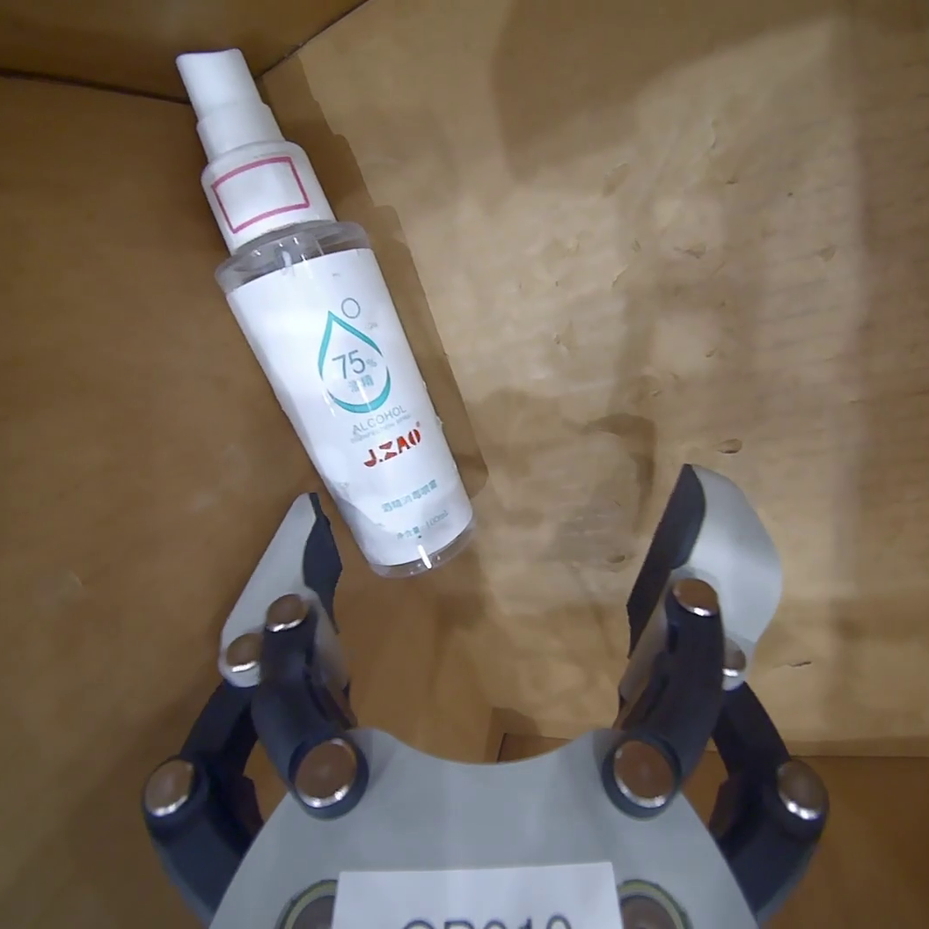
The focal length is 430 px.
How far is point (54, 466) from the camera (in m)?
0.08
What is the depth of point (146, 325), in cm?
9.8
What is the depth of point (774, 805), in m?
0.06
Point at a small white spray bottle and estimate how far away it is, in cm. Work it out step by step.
Pixel: (304, 288)
Edge pixels: (190, 54), (444, 562)
Size in pixels = sqrt((444 - 190)^2 + (562 - 54)^2) = 568 px
Real size ≈ 15.3 cm
Depth = focal length * real size / size in pixels = 430 * 15.3 / 568 = 11.6 cm
